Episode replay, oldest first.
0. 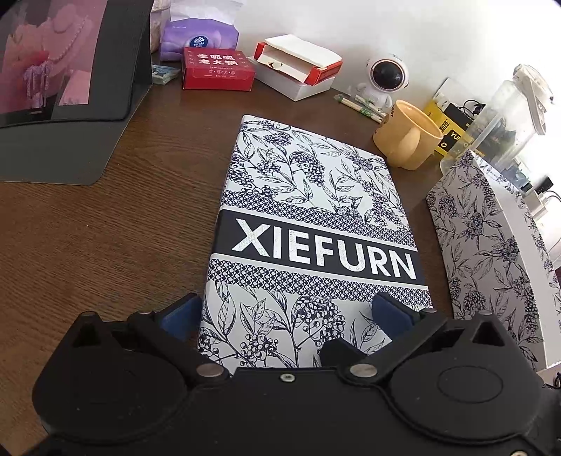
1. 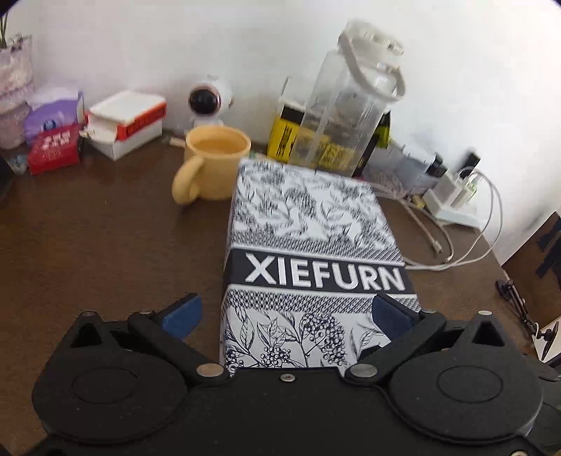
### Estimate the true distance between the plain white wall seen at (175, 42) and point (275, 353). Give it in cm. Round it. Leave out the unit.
52

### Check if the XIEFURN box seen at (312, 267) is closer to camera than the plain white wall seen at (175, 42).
yep

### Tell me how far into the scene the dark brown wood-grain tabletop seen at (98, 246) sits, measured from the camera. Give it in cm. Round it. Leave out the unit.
26

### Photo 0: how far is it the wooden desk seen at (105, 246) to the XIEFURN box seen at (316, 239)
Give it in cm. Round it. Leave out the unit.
16

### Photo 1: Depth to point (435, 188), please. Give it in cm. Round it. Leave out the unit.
53

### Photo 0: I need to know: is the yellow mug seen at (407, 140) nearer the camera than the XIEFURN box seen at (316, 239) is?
nope

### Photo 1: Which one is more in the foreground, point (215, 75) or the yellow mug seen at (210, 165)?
yellow mug seen at (210, 165)

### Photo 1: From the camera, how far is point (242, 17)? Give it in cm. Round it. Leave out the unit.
34

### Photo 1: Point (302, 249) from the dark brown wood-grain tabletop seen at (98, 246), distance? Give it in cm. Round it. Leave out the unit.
25

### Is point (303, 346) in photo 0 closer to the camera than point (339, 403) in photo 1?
nope

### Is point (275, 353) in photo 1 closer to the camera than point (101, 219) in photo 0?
yep

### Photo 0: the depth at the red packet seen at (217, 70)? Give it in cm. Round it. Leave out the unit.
30

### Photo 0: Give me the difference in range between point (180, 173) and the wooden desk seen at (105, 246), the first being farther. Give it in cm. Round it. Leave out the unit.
6

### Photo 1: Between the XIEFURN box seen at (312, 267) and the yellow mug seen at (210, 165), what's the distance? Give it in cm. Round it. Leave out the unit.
21

